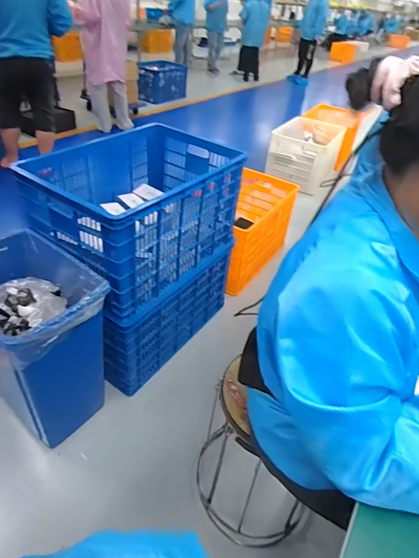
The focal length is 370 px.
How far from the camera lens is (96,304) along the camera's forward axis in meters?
1.02

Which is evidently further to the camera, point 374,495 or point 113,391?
point 113,391

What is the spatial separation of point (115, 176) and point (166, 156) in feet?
0.80

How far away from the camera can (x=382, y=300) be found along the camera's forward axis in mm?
441

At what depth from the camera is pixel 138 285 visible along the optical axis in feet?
3.78

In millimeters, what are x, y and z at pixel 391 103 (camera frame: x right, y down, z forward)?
(224, -216, 432)

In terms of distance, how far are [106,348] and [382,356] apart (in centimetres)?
93.3

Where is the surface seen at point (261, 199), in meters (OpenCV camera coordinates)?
(0.317, -0.490, 2.212)

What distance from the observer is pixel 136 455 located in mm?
1394

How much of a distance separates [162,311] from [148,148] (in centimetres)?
67.6

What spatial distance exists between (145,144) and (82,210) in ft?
1.93

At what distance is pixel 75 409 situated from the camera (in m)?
1.24

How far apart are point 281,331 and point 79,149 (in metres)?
1.08

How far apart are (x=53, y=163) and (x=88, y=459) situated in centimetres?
99.9

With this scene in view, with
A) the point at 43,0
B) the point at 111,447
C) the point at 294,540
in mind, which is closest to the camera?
the point at 294,540

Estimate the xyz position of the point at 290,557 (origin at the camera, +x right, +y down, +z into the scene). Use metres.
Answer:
(0.220, 0.753, 1.069)

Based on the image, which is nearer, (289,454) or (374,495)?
(374,495)

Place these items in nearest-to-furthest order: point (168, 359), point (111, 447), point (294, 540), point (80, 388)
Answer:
1. point (294, 540)
2. point (80, 388)
3. point (111, 447)
4. point (168, 359)

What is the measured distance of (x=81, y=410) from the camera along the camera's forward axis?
1266 mm

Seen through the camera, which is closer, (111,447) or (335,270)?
(335,270)

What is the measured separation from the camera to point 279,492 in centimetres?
112.3

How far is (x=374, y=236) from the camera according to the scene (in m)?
0.47

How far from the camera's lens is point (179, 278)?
1349mm
